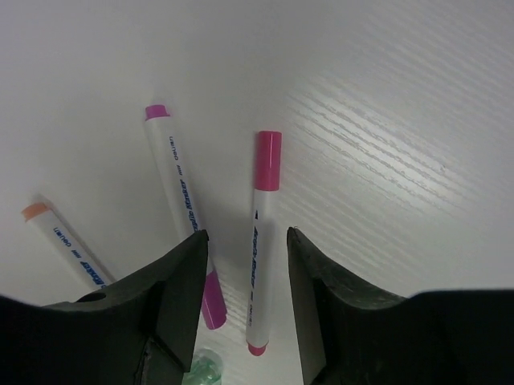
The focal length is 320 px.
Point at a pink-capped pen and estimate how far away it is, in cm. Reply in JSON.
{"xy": [260, 200], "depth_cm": 17.5}
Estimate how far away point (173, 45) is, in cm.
16.5
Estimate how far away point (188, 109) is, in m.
0.17
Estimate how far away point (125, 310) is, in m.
0.06
